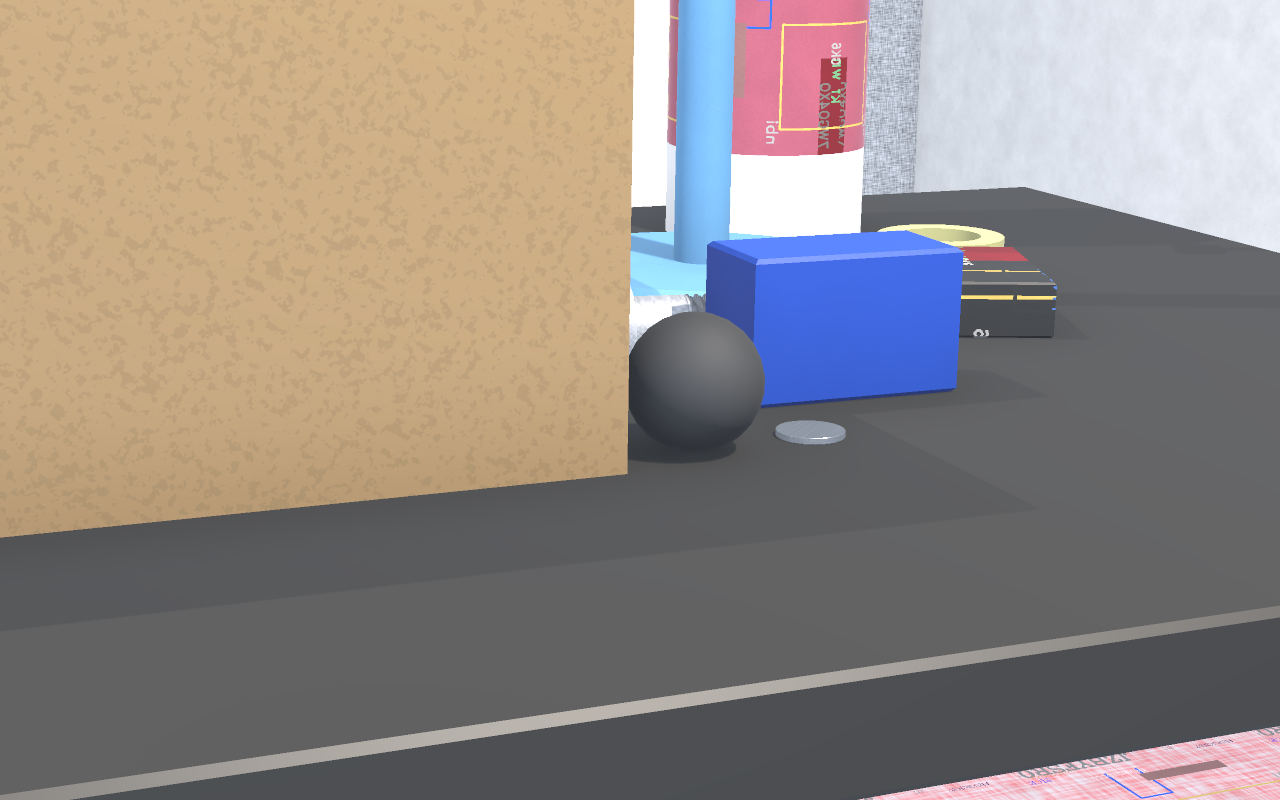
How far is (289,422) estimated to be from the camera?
551mm

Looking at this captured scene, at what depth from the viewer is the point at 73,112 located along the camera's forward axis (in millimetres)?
512

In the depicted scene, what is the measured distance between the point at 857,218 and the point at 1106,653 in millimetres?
505

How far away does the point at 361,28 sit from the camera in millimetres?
534

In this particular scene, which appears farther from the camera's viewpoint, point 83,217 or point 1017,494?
point 1017,494

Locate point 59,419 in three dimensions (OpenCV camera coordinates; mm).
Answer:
(-141, 5, 528)

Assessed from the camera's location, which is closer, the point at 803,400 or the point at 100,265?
the point at 100,265

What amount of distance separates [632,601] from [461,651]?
0.161 feet

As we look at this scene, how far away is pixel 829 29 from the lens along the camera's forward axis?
0.920 m

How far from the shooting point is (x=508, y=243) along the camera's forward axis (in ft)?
1.846

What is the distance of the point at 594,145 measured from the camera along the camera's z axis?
56.6cm

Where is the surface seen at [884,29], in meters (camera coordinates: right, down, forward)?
(0.519, -0.787, 4.600)

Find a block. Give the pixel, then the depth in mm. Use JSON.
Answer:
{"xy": [843, 312], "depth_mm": 666}

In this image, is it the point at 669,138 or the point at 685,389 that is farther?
the point at 669,138

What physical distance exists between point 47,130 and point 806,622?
0.212 meters

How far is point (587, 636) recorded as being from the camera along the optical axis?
469mm

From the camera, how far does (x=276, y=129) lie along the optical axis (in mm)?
532

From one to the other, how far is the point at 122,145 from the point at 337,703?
163 mm
